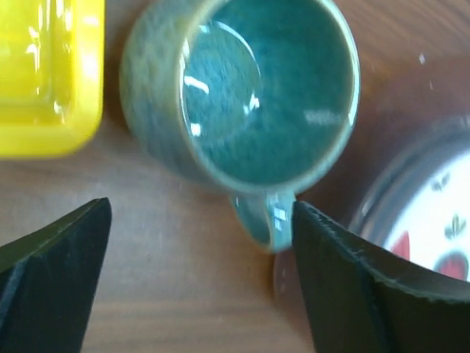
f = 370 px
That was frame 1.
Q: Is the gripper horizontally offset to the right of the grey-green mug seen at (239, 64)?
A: no
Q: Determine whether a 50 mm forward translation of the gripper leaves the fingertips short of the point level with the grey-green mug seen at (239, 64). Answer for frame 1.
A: yes
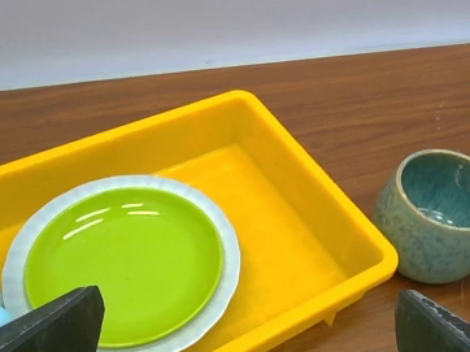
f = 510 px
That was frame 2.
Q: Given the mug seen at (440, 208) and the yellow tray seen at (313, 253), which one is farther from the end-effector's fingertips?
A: the mug
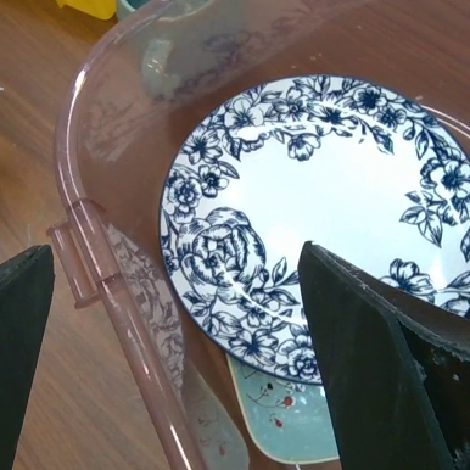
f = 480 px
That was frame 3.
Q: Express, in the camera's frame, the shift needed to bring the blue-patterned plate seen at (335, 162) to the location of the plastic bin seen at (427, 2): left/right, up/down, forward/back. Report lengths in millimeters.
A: right: 47 mm / up: 101 mm / back: 42 mm
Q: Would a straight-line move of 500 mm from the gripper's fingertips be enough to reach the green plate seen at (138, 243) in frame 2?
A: yes
